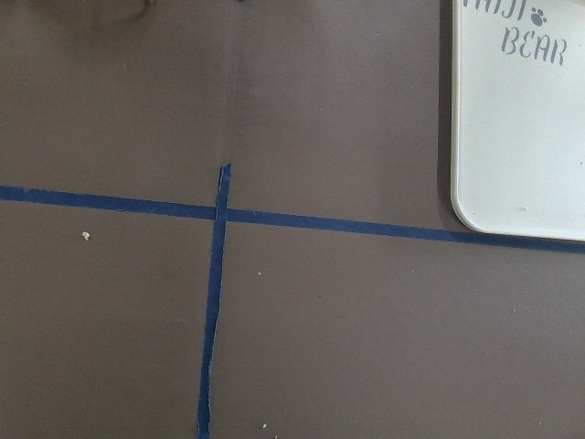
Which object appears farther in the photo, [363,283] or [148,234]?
[363,283]

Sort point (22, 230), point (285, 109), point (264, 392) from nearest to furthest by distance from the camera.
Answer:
point (22, 230), point (264, 392), point (285, 109)

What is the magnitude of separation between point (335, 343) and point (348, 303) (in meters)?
0.034

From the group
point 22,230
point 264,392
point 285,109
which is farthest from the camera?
point 285,109

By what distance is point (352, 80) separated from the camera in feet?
1.205

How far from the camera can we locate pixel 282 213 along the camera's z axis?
340mm

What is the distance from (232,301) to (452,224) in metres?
0.208

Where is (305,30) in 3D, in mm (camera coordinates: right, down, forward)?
(11, -162, 359)

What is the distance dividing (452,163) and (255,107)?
185 mm

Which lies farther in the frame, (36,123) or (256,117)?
(256,117)

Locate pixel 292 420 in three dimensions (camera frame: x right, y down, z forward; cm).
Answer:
(-0.1, 15.3, 32.9)

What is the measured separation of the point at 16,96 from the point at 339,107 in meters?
0.241

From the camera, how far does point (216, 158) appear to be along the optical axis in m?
0.328

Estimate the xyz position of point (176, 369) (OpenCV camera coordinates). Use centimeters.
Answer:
(-8.4, 10.6, 30.8)

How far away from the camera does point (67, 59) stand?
0.998 ft

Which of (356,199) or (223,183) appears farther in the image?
(356,199)

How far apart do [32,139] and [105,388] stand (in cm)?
18.0

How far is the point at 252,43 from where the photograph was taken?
1.130ft

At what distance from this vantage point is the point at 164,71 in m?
0.323

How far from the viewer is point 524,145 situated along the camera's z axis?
41.3 centimetres

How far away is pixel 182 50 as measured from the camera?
32.8 cm

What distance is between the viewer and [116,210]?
1.001 ft

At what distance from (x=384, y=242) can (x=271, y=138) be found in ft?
0.426
